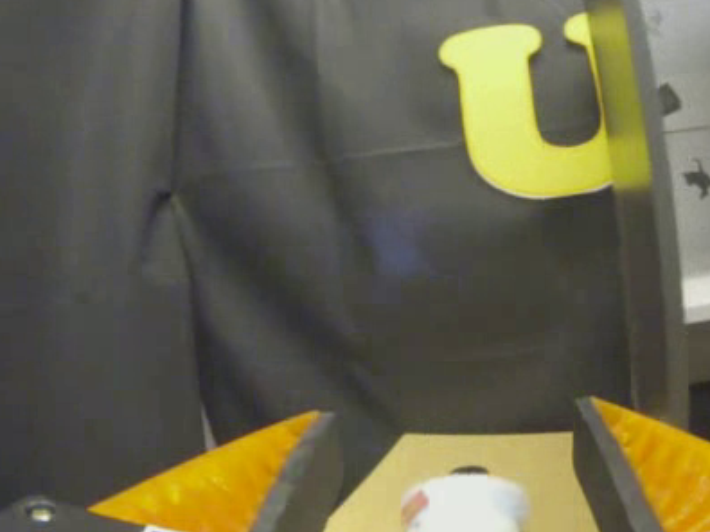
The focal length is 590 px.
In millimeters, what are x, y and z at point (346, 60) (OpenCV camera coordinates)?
(-24, -417, 975)

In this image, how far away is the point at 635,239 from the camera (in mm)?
520

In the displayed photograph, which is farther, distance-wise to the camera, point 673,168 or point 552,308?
point 552,308

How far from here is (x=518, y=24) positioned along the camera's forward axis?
0.85 metres

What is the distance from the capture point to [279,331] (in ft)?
3.56

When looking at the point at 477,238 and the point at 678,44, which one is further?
the point at 477,238

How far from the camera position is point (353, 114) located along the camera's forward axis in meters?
0.98

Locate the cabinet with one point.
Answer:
(647,63)

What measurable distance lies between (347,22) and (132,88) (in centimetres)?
43.6

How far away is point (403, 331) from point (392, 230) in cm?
20.5

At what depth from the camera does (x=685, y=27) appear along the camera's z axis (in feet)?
1.98

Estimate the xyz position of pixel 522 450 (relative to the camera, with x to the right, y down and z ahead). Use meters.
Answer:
(0.260, 0.367, 0.907)

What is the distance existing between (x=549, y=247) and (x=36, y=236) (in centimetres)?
81.7

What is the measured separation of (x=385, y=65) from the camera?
95.3 centimetres

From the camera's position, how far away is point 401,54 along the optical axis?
0.94 meters

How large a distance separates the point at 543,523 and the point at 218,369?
70.2 cm

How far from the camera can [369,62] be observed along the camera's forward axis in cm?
96.1

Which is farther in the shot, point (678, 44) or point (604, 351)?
point (604, 351)
